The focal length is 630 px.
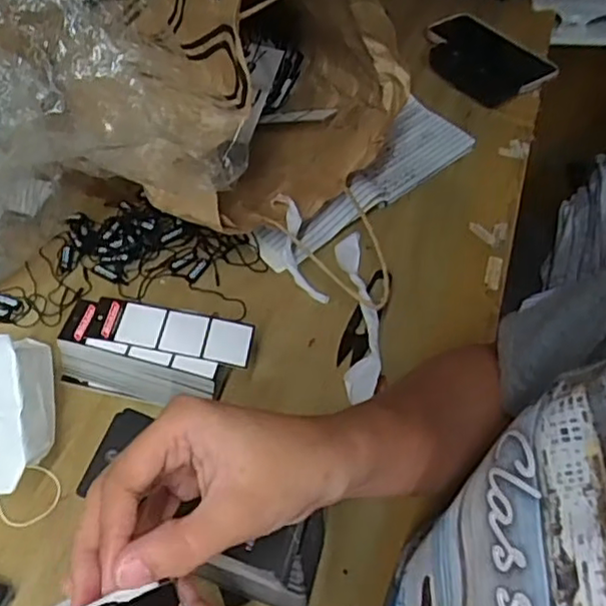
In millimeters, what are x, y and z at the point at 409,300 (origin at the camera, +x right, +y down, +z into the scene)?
(89, -3, 552)

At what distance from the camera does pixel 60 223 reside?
56.1 centimetres

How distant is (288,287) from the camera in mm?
553

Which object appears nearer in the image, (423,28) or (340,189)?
(340,189)

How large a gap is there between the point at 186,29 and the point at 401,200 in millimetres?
260

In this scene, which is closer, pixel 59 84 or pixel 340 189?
pixel 59 84

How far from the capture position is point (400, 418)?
1.060 feet

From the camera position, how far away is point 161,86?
1.590 feet

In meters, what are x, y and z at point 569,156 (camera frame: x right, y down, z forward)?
(0.548, -0.307, 1.341)

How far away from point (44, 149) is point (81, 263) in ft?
0.771

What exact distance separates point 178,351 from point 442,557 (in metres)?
0.226

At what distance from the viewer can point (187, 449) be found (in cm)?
25.4

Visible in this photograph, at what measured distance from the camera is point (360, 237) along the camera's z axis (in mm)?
586

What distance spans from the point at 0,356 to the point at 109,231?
0.615ft

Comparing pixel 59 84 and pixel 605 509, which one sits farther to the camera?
pixel 59 84

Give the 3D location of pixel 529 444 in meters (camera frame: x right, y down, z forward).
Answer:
(0.090, 0.056, 0.274)

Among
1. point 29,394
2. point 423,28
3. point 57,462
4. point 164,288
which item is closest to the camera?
point 29,394

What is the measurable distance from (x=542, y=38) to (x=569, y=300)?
614mm

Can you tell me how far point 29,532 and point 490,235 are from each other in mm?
461

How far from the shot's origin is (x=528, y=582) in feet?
0.818

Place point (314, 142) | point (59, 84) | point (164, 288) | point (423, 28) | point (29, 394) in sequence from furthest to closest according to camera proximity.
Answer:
1. point (423, 28)
2. point (314, 142)
3. point (164, 288)
4. point (29, 394)
5. point (59, 84)

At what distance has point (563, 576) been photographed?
9.37 inches

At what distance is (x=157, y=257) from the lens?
0.553 metres
